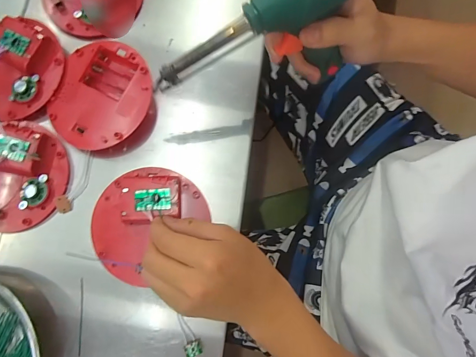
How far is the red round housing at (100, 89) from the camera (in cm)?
34.1
